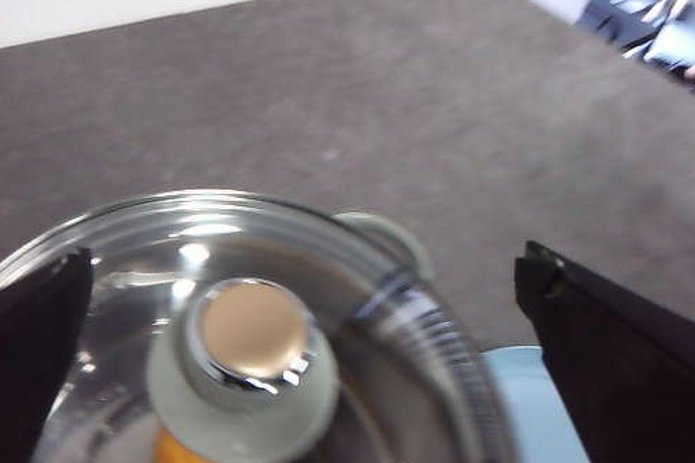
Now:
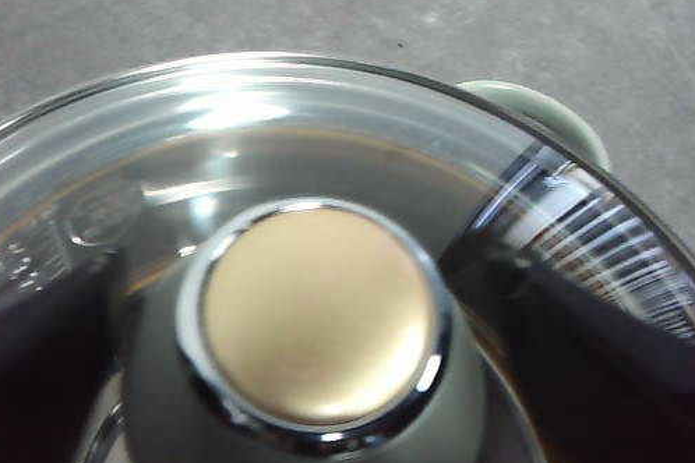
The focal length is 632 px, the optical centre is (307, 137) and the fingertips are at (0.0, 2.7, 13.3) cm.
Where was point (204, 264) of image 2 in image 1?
[199, 305]
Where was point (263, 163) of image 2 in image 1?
[216, 261]
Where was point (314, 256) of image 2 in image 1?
[252, 307]
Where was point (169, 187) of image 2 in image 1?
[152, 277]
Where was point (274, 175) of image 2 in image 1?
[224, 268]
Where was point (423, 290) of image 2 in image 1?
[304, 326]
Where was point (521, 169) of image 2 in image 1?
[388, 281]
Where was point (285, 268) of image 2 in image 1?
[237, 312]
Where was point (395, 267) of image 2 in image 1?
[292, 314]
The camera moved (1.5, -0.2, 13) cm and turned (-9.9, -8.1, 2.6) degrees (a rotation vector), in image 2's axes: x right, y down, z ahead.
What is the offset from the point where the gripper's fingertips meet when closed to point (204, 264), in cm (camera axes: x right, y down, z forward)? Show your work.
Same point in image 1: (199, 305)
Lens distortion: small
Without the rotation = (199, 305) rotated by (9.9, 8.1, -2.6) degrees = (296, 193)
Disparity in x = 296 - 204 = 92 px
Pixels from centre = 296 - 307 = -11 px
Depth = (focal length * move right - pixels from centre * move ahead) / disparity = (632 * 1.5 - (-11) * 13) / 92 = (948 - (-143)) / 92 = 1091 / 92 = 11.9 cm
Right of the camera = (x - centre x) * depth / focal length = (204 - 307) * 11.9 / 632 = -1.9 cm
Down from the camera = (y - centre y) * depth / focal length = (264 - 137) * 11.9 / 632 = 2.4 cm
From the fingertips = (right, down, depth) - fingertips = (-1.9, 2.4, 11.9) - (0.0, 2.7, 13.3) = (-1.9, -0.3, -1.4) cm
If I closed now, would that point be between the fingertips? yes
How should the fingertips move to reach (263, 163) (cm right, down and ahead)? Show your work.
Same point in image 1: (216, 261)
Lens distortion: small
Without the rotation = (216, 261) rotated by (9.9, 8.1, -2.6) degrees = (310, 151)
Disparity in x = 310 - 263 = 47 px
Pixels from centre = 310 - 307 = 3 px
Depth = (focal length * move right - pixels from centre * move ahead) / disparity = (632 * 1.5 - 3 * 13) / 47 = (948 - 39) / 47 = 909 / 47 = 19.3 cm
Right of the camera = (x - centre x) * depth / focal length = (263 - 307) * 19.3 / 632 = -1.3 cm
Down from the camera = (y - centre y) * depth / focal length = (163 - 137) * 19.3 / 632 = 0.8 cm
From the fingertips = (right, down, depth) - fingertips = (-1.3, 0.8, 19.3) - (0.0, 2.7, 13.3) = (-1.3, -1.9, 6.0) cm
If I closed now, would that point be between the fingertips? no
